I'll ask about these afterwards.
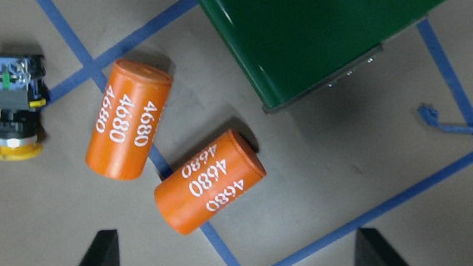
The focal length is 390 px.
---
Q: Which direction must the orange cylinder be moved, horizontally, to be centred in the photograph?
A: right
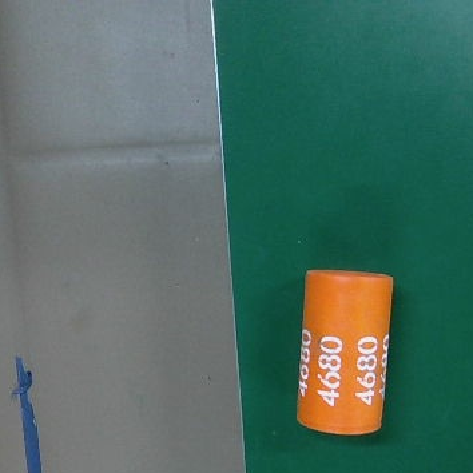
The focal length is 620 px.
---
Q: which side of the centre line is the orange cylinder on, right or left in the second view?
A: right
